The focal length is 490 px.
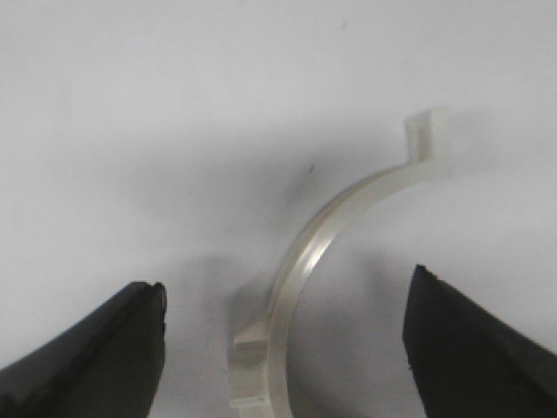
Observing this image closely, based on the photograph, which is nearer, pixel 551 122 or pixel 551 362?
pixel 551 362

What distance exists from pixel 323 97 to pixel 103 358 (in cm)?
10.7

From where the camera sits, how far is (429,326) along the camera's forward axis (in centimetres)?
11.0

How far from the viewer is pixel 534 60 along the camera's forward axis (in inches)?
6.56

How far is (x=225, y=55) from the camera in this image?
15.7 centimetres

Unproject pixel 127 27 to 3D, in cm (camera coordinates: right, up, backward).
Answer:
(-4.7, 5.6, -15.4)

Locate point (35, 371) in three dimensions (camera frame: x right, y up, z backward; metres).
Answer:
(-0.036, -0.024, -0.075)

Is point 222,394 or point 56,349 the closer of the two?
point 56,349

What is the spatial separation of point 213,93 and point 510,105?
10.0cm

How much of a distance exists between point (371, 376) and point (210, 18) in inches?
5.00

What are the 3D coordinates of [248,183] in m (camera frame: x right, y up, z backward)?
(-0.010, 0.008, -0.160)

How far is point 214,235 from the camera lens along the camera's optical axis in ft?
0.52

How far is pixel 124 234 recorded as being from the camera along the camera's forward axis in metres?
0.16

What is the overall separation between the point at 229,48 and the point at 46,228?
0.08 m

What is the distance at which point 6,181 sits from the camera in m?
0.15

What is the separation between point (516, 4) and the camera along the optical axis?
0.541ft

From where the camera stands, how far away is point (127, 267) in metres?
0.16

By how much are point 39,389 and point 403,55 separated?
0.14 metres

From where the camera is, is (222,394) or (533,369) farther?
(222,394)

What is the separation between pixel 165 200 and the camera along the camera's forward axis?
15.8 centimetres

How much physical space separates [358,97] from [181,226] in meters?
0.07
